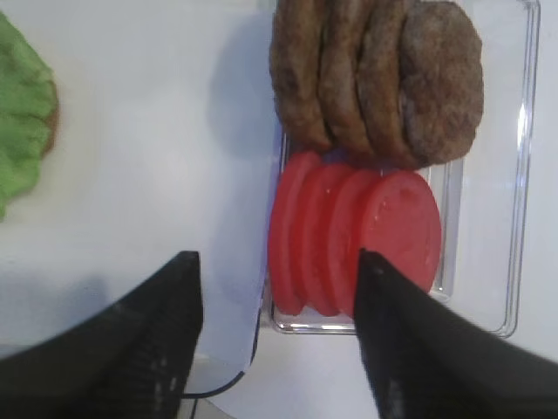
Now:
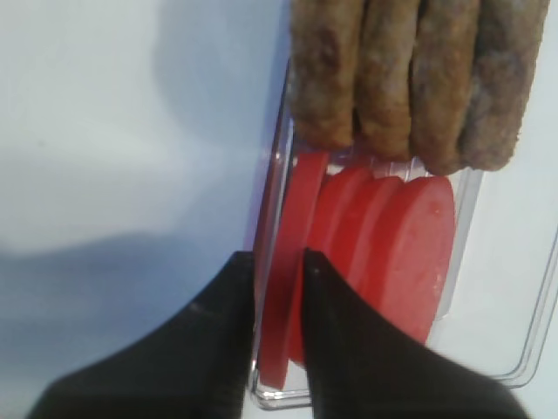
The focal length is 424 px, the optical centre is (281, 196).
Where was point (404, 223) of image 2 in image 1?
[376, 199]
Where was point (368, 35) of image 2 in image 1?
[322, 72]
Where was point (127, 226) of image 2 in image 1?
[191, 219]
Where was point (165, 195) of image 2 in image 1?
[215, 197]
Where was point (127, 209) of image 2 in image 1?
[191, 207]
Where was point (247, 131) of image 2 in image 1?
[268, 152]
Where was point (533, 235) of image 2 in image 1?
[523, 231]
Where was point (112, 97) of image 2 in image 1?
[181, 135]
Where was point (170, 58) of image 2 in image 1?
[217, 109]
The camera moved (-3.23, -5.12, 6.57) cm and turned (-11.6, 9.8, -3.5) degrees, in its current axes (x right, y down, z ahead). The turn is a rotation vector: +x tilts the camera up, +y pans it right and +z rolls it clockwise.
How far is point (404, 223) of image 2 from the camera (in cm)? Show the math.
Match in image 1: (376, 199)
Lens distortion: small
With the camera's turn undone = (376, 199) rotated by (11.6, -9.8, 3.5) degrees = (305, 116)
Parallax in y = 116 - 223 = -107 px
Pixels from centre = 116 - 196 = -80 px
Depth = (focal length · move down - pixels from centre · move ahead) / parallax = (424 · (-5.12) - (-80) · 6.57) / (-107) = (-2170.88 - (-525.6)) / (-107) = -1645.28 / (-107) = 15.4 cm
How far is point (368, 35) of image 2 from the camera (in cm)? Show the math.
Match in image 1: (322, 72)
Lens distortion: small
With the camera's turn undone = (322, 72) rotated by (11.6, -9.8, 3.5) degrees = (260, -27)
Parallax in x = 260 - 368 = -108 px
Pixels from centre = 260 - 281 = -21 px
Depth = (focal length · move right - pixels from centre · move ahead) / parallax = (424 · (-3.23) - (-21) · 6.57) / (-108) = (-1369.52 - (-137.97)) / (-108) = -1231.55 / (-108) = 11.4 cm
